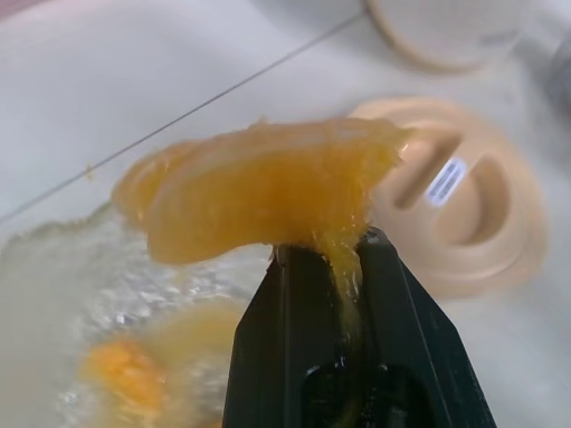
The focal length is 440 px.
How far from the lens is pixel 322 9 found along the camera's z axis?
0.330m

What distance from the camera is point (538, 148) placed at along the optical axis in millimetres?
305

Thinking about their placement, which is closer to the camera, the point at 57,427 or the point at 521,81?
the point at 57,427

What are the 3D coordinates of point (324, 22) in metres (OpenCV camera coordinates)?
(0.029, -0.143, 0.324)

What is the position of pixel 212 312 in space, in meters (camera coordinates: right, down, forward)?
(-0.035, 0.047, 0.212)

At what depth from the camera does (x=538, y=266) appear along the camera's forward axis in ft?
0.865

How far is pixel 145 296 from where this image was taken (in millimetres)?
209

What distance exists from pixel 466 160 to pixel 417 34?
0.117 m

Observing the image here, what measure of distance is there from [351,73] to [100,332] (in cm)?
22.6

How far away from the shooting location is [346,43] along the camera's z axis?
31.9 cm

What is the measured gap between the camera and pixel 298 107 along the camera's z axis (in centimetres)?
28.5

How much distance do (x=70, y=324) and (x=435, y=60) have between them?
0.292 m

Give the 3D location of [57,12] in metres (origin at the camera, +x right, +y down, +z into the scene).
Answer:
(-0.147, -0.130, 0.278)

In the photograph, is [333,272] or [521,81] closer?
[333,272]

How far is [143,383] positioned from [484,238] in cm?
20.1

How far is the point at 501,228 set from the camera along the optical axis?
26.7 cm

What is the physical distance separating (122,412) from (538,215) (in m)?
0.260

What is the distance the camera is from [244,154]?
2.99 inches

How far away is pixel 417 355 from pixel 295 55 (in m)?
0.278

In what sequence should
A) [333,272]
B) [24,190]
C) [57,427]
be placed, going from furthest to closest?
[24,190], [57,427], [333,272]

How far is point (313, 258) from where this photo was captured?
72 mm

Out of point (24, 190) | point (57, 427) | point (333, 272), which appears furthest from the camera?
point (24, 190)

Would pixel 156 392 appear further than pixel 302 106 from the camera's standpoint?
No
